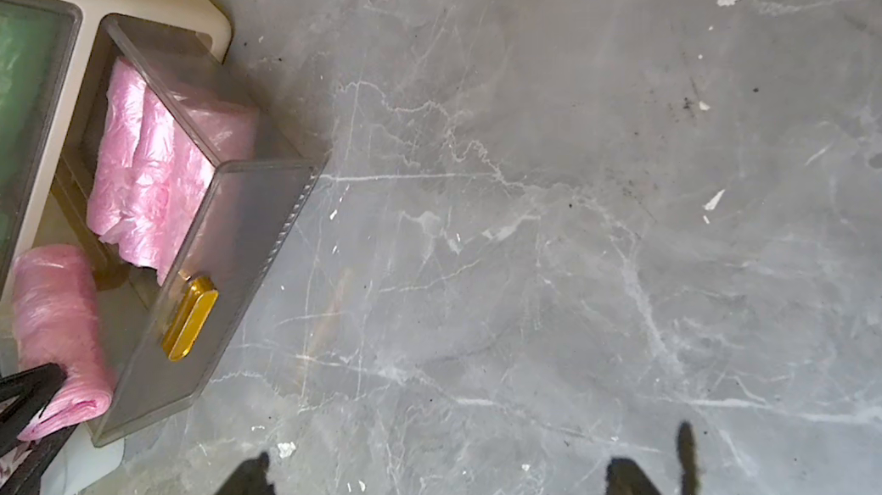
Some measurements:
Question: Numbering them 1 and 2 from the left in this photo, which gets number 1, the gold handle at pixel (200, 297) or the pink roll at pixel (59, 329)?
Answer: the pink roll

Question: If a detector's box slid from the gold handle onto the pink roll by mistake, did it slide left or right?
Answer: left

